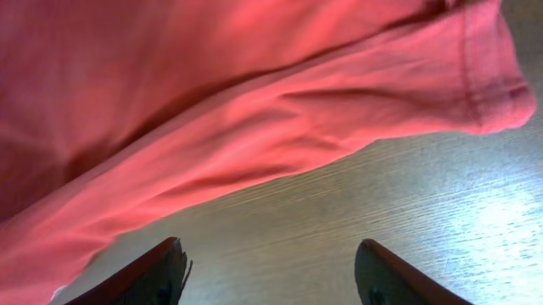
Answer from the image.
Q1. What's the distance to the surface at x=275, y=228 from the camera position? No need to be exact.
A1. 0.26 meters

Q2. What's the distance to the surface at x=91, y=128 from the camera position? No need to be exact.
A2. 0.25 meters

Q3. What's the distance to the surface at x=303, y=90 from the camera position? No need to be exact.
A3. 0.21 meters

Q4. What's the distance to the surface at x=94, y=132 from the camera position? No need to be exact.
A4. 0.25 meters

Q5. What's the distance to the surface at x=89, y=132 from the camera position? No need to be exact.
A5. 0.25 meters

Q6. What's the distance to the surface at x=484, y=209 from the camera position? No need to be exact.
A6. 0.22 meters

